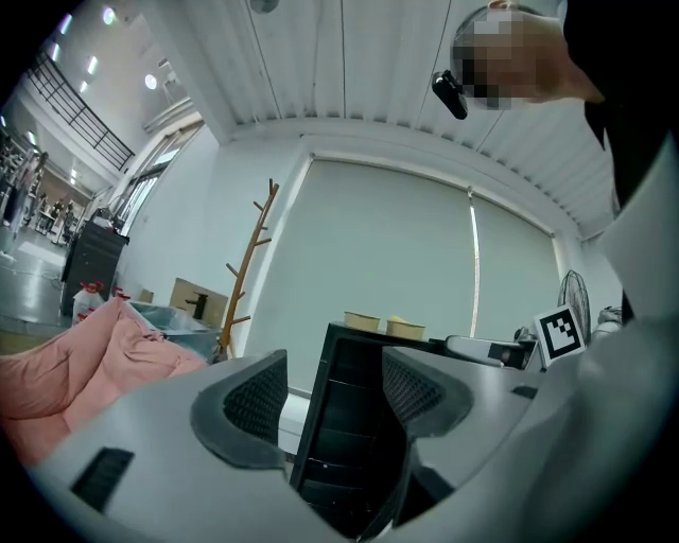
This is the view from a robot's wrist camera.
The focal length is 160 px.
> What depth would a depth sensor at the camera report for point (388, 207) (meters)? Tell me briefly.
Somewhere near 1.28 meters.
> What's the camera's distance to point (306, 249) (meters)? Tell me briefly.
Close to 1.21 meters.
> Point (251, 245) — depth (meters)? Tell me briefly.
Around 0.72 meters.
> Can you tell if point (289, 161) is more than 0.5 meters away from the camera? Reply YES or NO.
YES.
